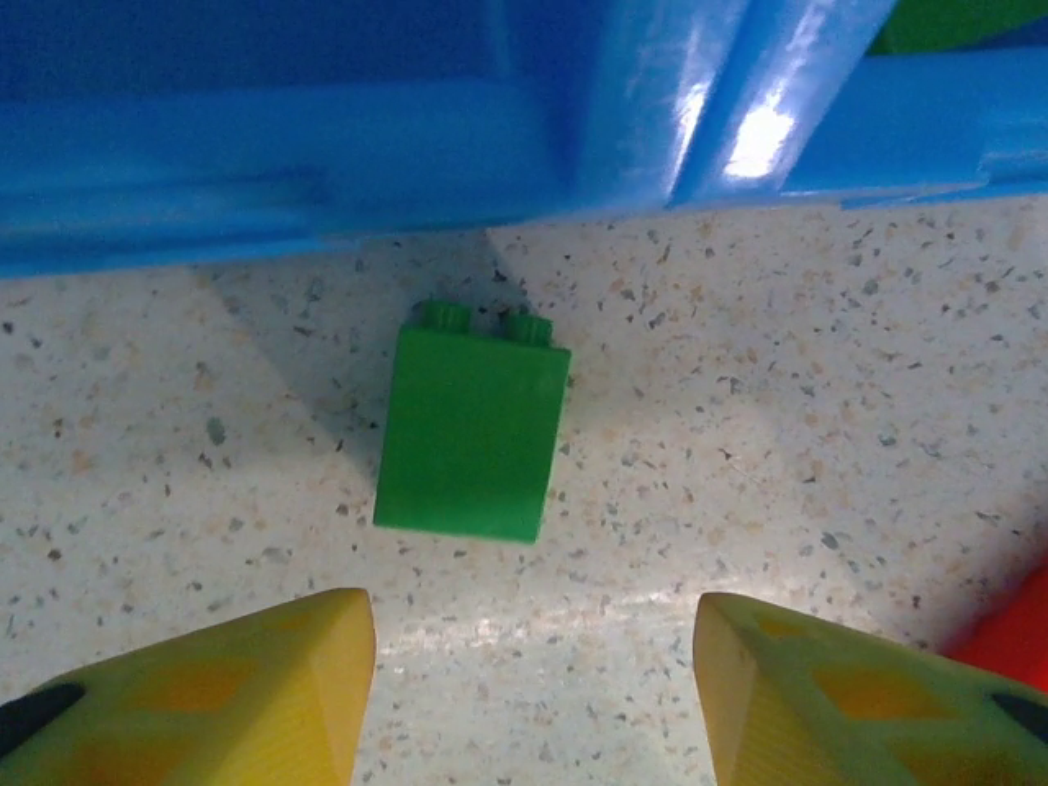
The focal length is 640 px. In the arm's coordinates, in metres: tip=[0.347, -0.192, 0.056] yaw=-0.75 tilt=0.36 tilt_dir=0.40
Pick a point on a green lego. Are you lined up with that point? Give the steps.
Green lego: pixel (472, 429)
Spot straight below the gripper: (510, 550)
Offset right in the picture: about -0.007 m
Offset up in the picture: about 0.024 m
Picture right, in the arm's axes = (cos(yaw), sin(yaw)) = (cos(-0.75), sin(-0.75)) = (0.732, -0.682)
Picture up, in the arm's axes = (-sin(yaw), cos(yaw)) = (0.682, 0.732)
Move = offset right * picture right + offset up * picture up = -0.007 * (0.732, -0.682) + 0.024 * (0.682, 0.732) = (0.011, 0.022) m
Target = tip + move = (0.347, -0.192) + (0.011, 0.022) = (0.358, -0.170) m
Distance to move = sqrt(0.011^2 + 0.022^2) = 0.025 m
Lined up (within 0.02 m)? 0.025 >= 0.02, so no
